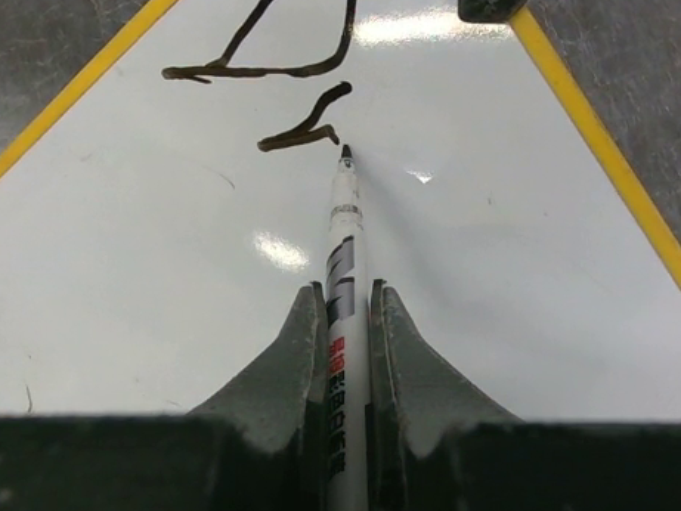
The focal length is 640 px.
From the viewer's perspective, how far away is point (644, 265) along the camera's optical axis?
0.554 feet

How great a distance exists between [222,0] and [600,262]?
133 millimetres

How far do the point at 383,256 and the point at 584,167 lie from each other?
64 mm

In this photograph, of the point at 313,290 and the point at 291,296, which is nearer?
the point at 313,290

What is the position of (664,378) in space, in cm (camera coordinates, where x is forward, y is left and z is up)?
(17.6, -9.0, -3.4)

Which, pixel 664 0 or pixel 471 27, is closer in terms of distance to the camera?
pixel 471 27

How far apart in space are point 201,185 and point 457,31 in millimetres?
96

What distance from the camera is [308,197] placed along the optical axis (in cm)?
19.9

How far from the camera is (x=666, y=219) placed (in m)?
0.40

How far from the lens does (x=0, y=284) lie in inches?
10.20

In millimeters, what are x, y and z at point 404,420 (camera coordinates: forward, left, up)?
(73, -7, -19)

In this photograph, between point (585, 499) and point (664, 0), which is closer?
point (585, 499)

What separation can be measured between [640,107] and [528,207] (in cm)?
28.4

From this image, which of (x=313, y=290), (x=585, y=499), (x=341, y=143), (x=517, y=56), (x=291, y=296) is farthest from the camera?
(x=291, y=296)

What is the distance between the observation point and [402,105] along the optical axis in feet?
0.59

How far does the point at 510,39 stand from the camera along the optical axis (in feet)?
0.53

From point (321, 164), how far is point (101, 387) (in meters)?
0.14

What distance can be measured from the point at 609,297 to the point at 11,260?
21.8cm

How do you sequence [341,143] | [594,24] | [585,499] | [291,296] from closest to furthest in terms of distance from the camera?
[585,499] < [341,143] < [291,296] < [594,24]

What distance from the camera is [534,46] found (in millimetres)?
161

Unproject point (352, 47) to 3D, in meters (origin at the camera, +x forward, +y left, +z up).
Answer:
(0.179, -0.004, 0.059)

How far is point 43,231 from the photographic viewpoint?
0.24 m

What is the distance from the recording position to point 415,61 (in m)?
0.17
